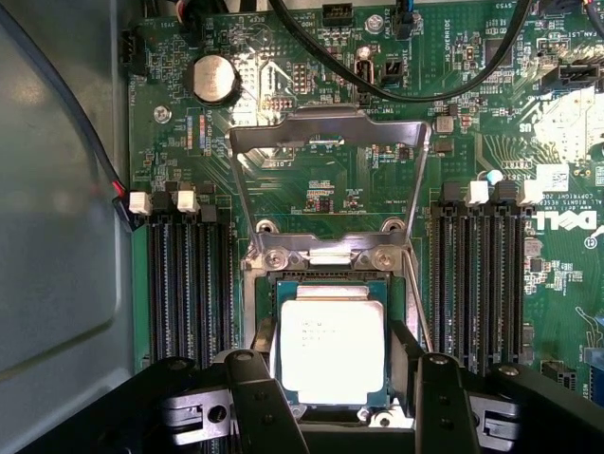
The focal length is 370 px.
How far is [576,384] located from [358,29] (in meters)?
0.179

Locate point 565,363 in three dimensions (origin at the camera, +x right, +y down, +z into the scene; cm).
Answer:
(11.3, 5.9, 15.8)

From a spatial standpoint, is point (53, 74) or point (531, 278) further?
point (531, 278)

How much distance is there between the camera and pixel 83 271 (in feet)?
0.466

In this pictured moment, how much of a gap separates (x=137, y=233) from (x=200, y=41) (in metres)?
0.090

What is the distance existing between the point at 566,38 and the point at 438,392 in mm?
157

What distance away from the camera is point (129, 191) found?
0.168 meters

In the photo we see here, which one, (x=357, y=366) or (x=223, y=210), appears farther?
(x=223, y=210)

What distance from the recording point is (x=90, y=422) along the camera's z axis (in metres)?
0.075

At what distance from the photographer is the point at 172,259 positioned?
16.6 centimetres

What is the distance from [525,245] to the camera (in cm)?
15.7

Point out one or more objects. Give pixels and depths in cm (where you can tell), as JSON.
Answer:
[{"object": "cpu", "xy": [334, 346], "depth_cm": 14.6}, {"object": "round coin battery", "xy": [213, 78], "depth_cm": 16.2}, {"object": "green motherboard", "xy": [332, 194], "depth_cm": 16.4}, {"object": "processor socket", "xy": [263, 285], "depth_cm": 16.6}, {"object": "black cable", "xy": [325, 59]}]

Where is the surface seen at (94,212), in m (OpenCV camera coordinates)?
(-0.083, -0.006, 0.149)

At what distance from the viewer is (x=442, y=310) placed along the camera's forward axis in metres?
0.159

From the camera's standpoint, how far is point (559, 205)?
157mm

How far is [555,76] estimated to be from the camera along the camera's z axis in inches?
5.83

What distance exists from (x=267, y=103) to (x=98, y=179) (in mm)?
78
